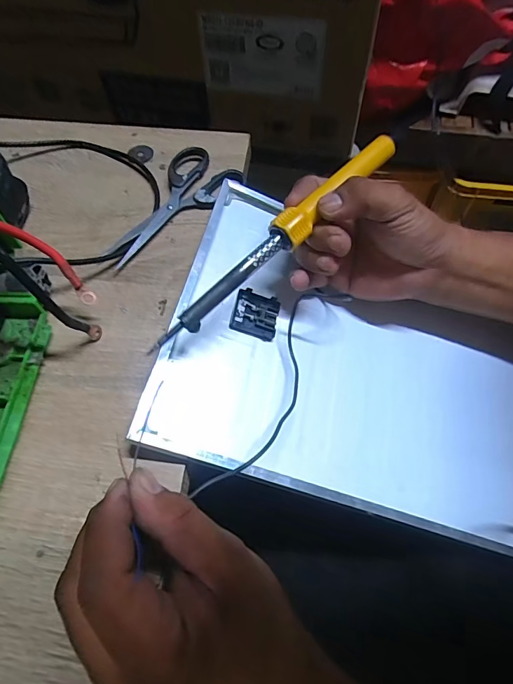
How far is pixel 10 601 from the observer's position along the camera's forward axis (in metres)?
0.25

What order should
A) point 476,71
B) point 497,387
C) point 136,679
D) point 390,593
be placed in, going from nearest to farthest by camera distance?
1. point 136,679
2. point 390,593
3. point 497,387
4. point 476,71

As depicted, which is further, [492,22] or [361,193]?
[492,22]

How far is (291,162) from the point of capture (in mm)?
611

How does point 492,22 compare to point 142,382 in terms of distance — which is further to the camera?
point 492,22

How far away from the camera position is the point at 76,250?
14.05 inches

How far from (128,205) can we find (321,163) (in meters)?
0.34

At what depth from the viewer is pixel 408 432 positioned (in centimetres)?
35.1

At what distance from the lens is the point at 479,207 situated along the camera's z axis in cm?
107.1

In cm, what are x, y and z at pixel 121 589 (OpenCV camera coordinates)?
(-5.4, 9.7, 17.4)

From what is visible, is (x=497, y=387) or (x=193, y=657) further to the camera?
(x=497, y=387)

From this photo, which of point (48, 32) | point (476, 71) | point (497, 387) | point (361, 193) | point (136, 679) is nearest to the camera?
point (136, 679)

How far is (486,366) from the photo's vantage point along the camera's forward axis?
40.0cm

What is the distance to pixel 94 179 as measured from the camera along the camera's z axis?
0.40m

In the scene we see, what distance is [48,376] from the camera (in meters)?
0.31

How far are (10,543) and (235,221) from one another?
10.93 inches

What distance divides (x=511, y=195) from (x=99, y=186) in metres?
1.03

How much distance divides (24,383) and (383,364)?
0.915 ft

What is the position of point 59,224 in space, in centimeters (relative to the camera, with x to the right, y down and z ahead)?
(-17.6, -10.6, 36.9)

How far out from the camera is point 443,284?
0.34 m

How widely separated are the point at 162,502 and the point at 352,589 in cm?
21.0

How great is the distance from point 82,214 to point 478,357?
39.0 cm

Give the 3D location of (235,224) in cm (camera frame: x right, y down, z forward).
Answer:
(-1.9, -10.2, 35.8)
